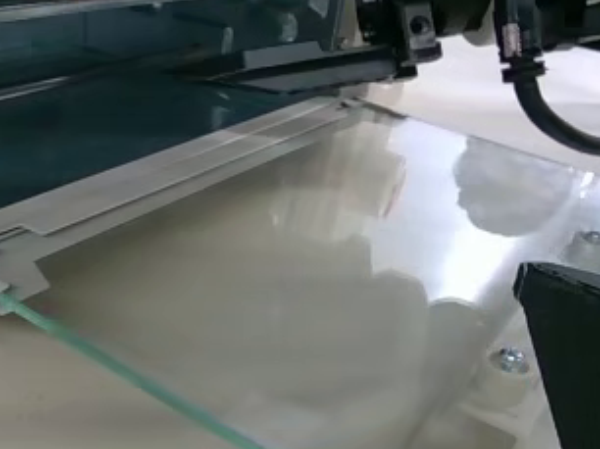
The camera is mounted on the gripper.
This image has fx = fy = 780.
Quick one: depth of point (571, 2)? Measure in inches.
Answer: 10.3
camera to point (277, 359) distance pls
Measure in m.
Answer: 0.265
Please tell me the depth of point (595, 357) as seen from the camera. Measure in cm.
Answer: 8.8
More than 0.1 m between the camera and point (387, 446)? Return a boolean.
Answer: True
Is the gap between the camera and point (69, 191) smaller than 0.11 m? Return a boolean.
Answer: False
